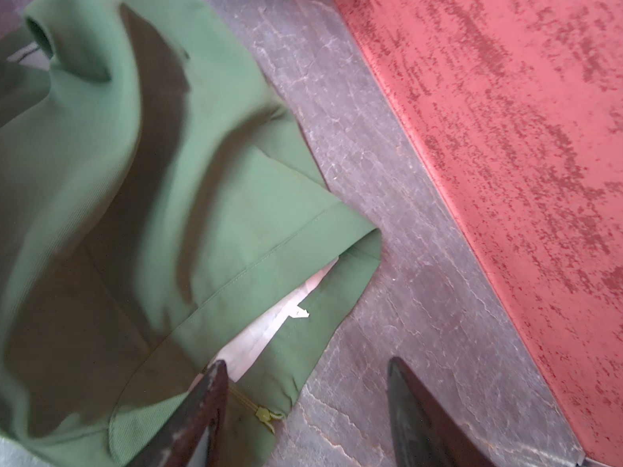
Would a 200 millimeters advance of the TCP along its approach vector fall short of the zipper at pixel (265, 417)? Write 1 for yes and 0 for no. 0
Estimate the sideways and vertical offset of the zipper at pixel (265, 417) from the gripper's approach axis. Move 1.3 inches left and 5.5 inches down.
